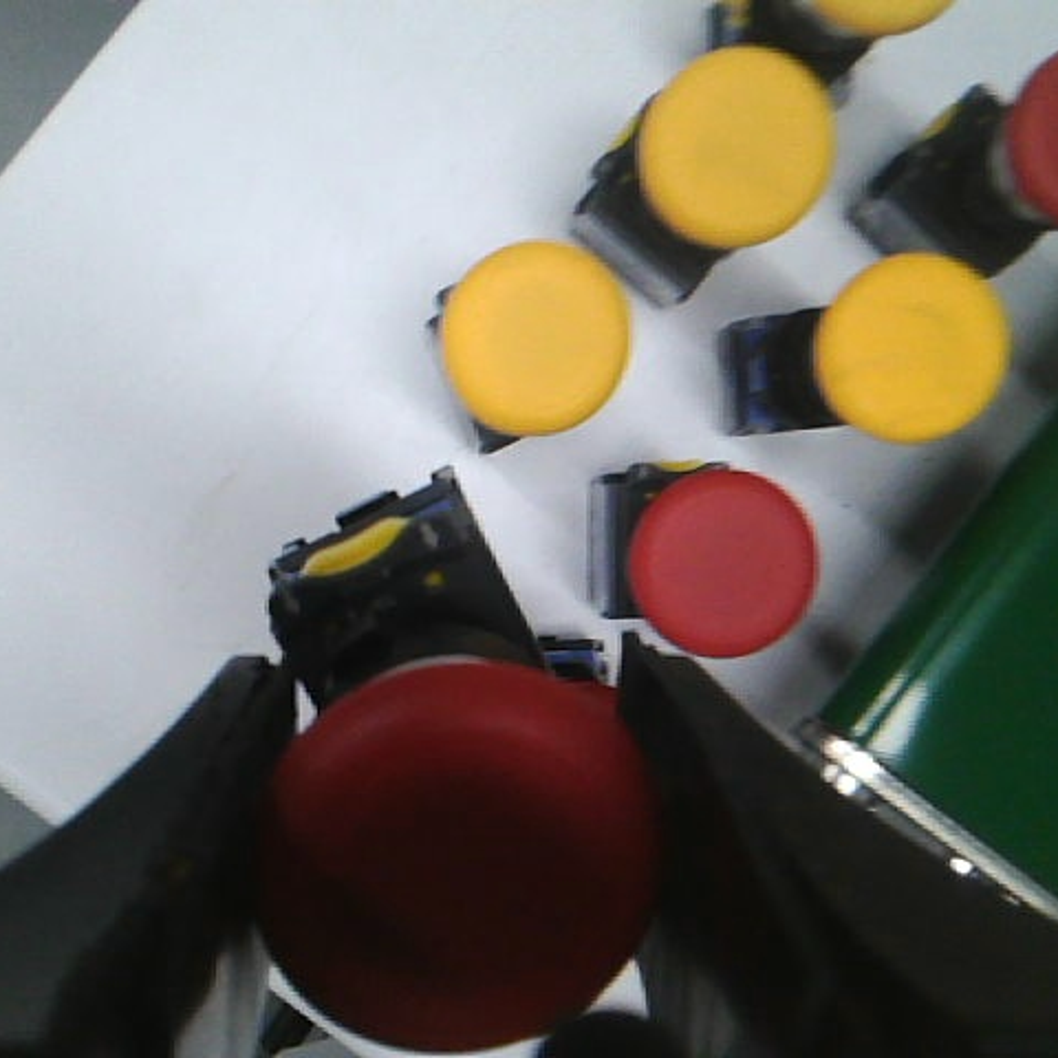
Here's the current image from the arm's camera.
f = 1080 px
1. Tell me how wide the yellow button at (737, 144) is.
1.6 inches
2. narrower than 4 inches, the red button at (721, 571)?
yes
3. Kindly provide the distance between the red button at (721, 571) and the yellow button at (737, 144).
3.3 inches
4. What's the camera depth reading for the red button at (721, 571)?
8.5 inches
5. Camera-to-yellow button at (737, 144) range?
8.4 inches
